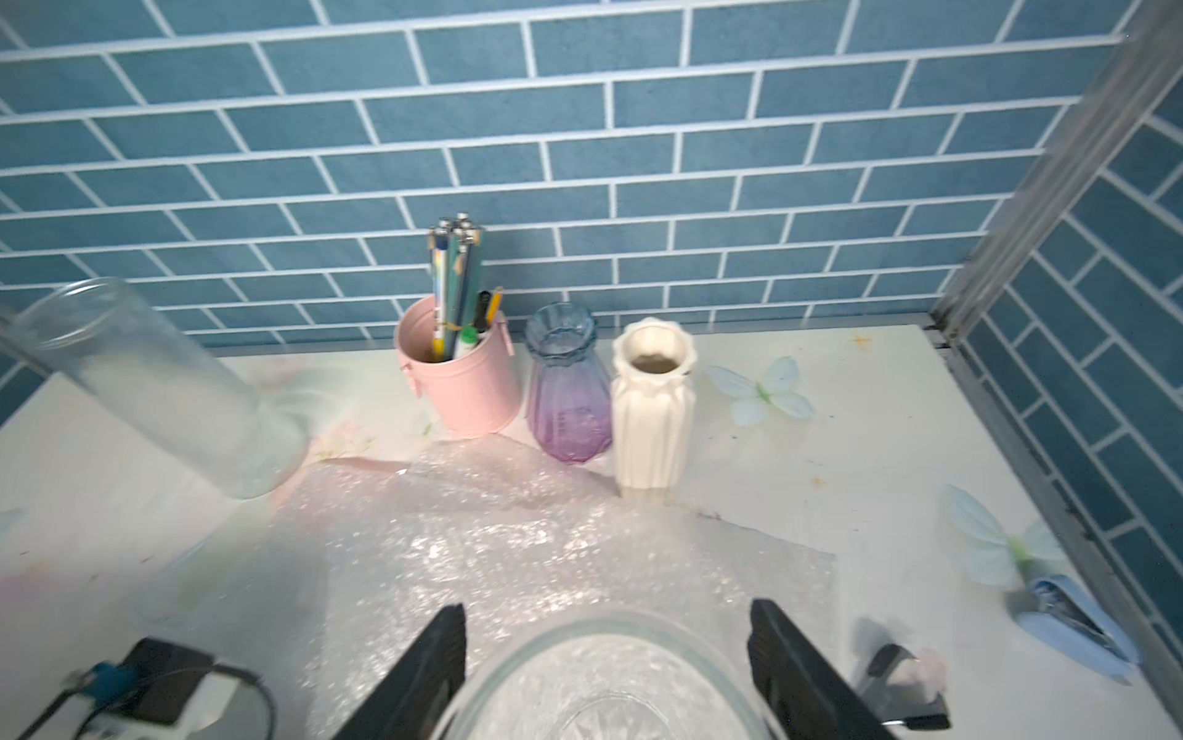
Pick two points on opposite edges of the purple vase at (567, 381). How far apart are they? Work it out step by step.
Physical size ~ 15.4 cm
Edges: (566, 302), (570, 462)
Apparent size = sqrt((570 - 566)**2 + (462 - 302)**2) = 160 px
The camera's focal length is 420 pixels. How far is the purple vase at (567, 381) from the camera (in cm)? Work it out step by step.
Depth = focal length * physical size / apparent size = 420 * 15.4 / 160 = 40.4 cm
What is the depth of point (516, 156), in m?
0.40
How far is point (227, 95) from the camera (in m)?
0.36
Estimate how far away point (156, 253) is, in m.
0.47
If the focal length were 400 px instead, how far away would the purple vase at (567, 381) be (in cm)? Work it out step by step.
Depth = focal length * physical size / apparent size = 400 * 15.4 / 160 = 38.5 cm
